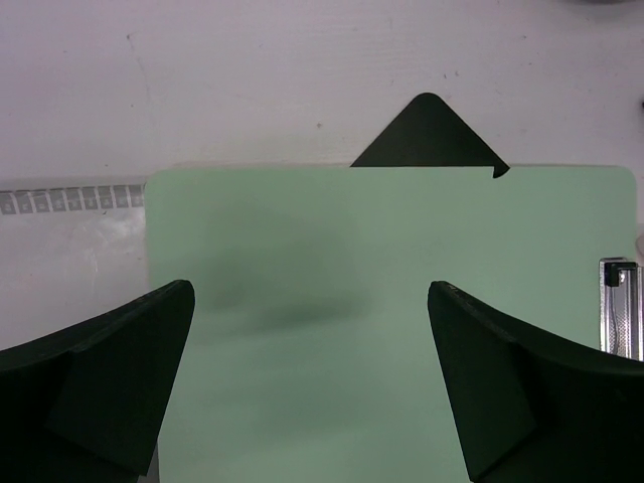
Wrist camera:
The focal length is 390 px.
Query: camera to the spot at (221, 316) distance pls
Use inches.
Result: 8.7 in
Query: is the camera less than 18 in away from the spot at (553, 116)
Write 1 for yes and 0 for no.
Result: 1
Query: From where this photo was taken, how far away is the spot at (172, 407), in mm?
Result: 219 mm
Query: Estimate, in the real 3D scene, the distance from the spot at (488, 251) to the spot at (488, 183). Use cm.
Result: 4.1 cm
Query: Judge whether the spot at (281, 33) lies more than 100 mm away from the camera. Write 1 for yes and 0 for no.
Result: 1
